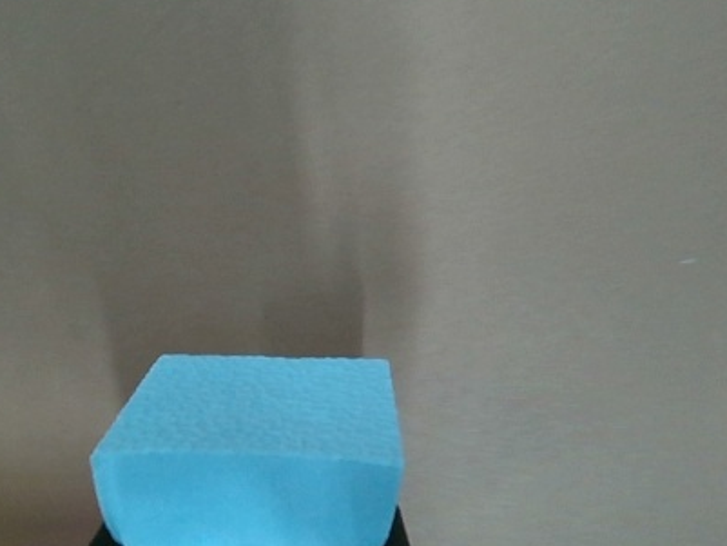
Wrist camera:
- the spot at (617,327) camera range: 20.6 centimeters
- depth to the spot at (586,77): 19.6 centimeters
- distance from camera to the spot at (111,314): 20.0 centimeters
- the spot at (630,390) distance from lens: 20.9 centimeters
